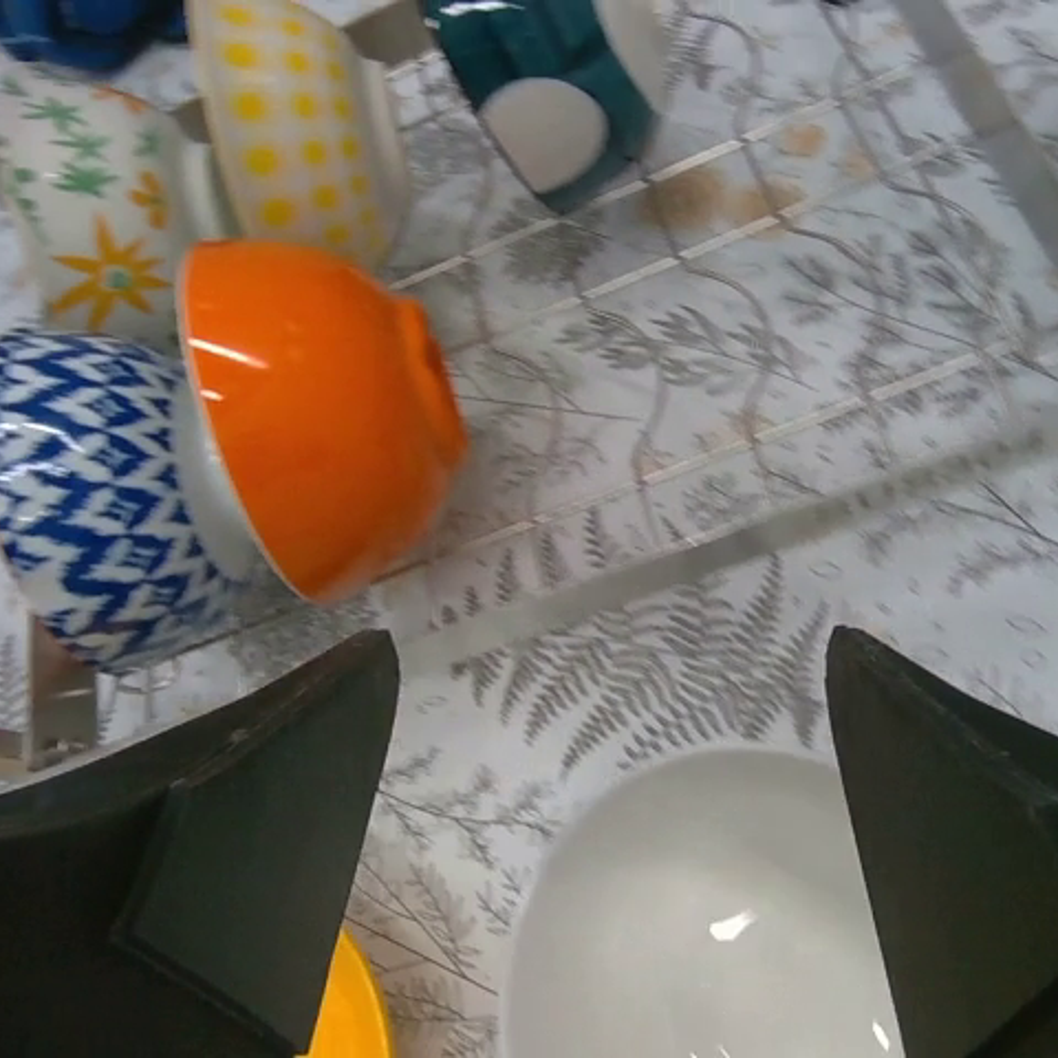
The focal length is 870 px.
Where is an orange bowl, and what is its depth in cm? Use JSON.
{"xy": [320, 384], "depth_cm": 22.7}
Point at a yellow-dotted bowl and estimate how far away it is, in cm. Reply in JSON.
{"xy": [300, 115], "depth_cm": 28.0}
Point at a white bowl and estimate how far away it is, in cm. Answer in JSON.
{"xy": [697, 920], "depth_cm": 25.1}
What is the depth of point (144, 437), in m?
0.251
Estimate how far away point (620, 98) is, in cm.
28.2
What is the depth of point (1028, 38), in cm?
36.0
